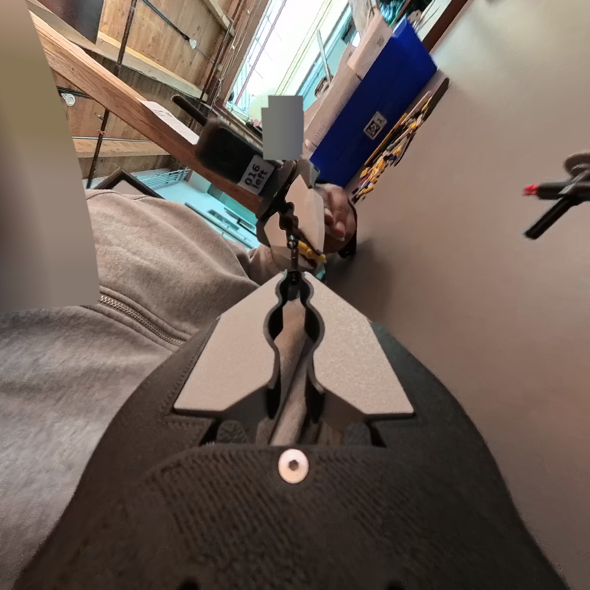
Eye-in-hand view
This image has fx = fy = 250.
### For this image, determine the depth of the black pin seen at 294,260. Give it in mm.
Depth: 160 mm.

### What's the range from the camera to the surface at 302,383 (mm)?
212 mm, roughly.

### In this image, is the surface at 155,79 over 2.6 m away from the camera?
yes

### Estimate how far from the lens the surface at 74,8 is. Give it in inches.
Close to 63.3 in.

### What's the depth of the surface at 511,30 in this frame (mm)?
Estimated at 286 mm.

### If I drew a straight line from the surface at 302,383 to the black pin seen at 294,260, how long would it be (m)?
My estimate is 0.111 m.

